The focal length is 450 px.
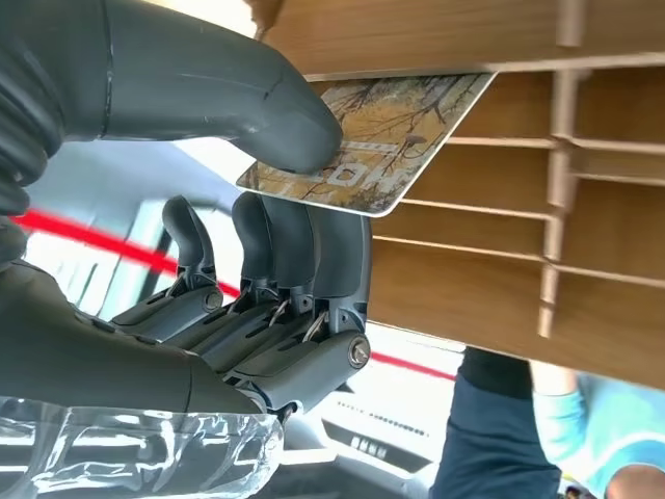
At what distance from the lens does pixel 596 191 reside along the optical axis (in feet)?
0.524

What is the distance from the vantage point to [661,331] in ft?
0.576

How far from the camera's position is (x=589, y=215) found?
157 millimetres

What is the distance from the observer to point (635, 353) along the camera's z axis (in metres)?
0.176

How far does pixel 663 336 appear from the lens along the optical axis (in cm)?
17.4

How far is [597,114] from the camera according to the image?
0.395 feet

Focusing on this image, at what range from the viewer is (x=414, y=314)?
0.713ft

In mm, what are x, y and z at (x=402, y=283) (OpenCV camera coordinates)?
(35, 17, 227)

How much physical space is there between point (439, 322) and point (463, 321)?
1.1 cm

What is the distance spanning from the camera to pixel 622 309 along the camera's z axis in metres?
0.184

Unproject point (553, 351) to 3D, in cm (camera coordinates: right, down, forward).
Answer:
(9.3, 4.3, 18.7)

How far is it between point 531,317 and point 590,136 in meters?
0.100

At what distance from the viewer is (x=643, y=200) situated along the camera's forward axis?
15.3 cm

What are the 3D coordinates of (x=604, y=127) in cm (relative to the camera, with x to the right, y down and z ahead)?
(7.2, -3.2, 11.8)

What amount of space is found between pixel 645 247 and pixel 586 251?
0.057 ft

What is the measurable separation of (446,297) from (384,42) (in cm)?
12.4

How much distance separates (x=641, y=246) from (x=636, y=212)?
0.013 meters
